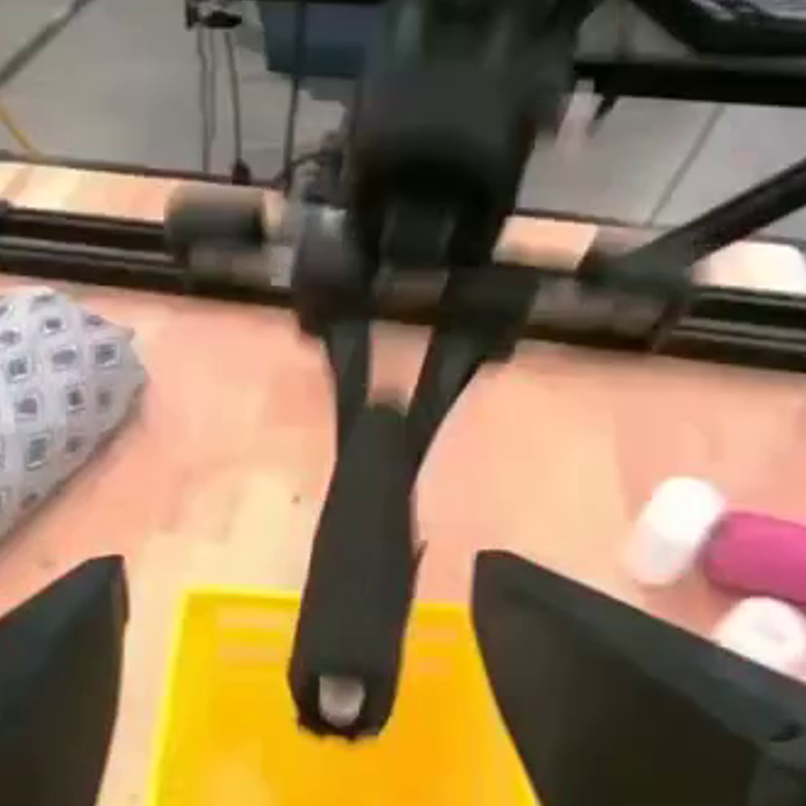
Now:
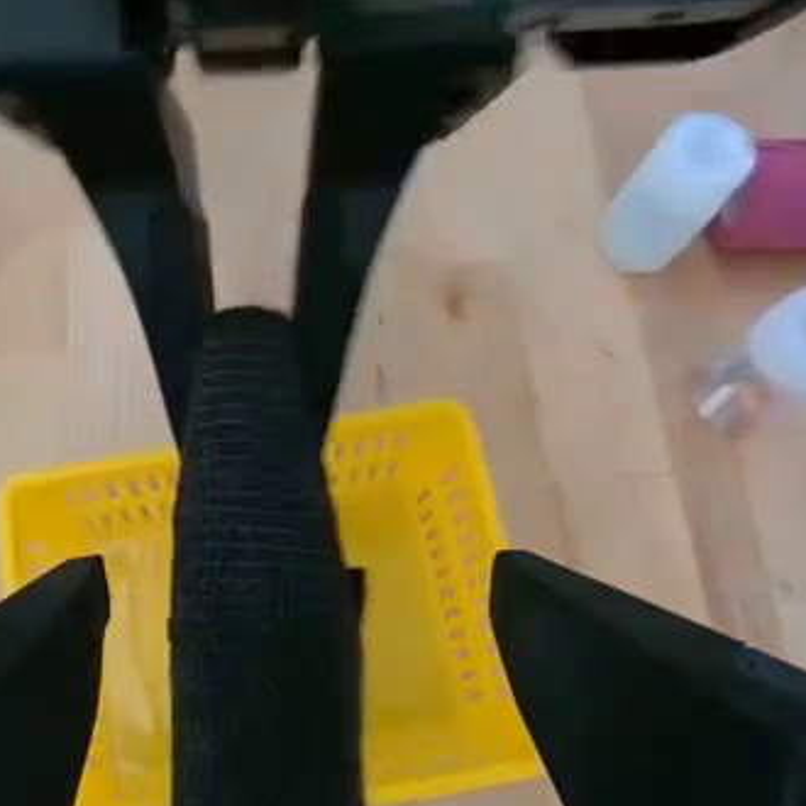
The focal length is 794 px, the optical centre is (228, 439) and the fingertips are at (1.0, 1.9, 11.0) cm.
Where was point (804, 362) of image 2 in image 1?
[758, 649]
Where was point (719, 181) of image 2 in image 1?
[699, 524]
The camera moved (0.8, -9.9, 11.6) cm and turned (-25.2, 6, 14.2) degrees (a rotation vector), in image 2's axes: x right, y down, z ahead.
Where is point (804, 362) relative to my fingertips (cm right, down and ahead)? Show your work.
In image 1: (758, 649)
Lens distortion: small
Without the rotation = (758, 649) rotated by (25.2, -6, -14.2) degrees = (643, 174)
Disparity in y = 174 - 362 = -188 px
Pixels from centre = 174 - 439 = -265 px
Depth = (focal length * move down - pixels from centre * move ahead) / disparity = (794 * (-9.9) - (-265) * 11.6) / (-188) = (-7860.6 - (-3074)) / (-188) = -4786.6 / (-188) = 25.5 cm
Right of the camera ≈ 18.8 cm
Down from the camera ≈ -2.5 cm
From the fingertips = (right, down, depth) - fingertips = (18.8, -2.5, 25.5) - (1.0, 1.9, 11.0) = (17.8, -4.4, 14.5) cm
Would the fingertips close on that exact spot? no
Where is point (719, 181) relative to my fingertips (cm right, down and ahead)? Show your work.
In image 1: (699, 524)
Lens distortion: small
Without the rotation = (699, 524) rotated by (25.2, -6, -14.2) degrees = (588, 57)
Disparity in x = 588 - 719 = -131 px
Pixels from centre = 588 - 228 = 360 px
Depth = (focal length * move right - pixels from centre * move ahead) / disparity = (794 * 0.8 - 360 * 11.6) / (-131) = (635.2 - 4176) / (-131) = -3540.8 / (-131) = 27.0 cm
Right of the camera ≈ 16.9 cm
Down from the camera ≈ -8.9 cm
From the fingertips = (right, down, depth) - fingertips = (16.9, -8.9, 27.0) - (1.0, 1.9, 11.0) = (15.9, -10.8, 16.0) cm
Would the fingertips close on that exact spot? no
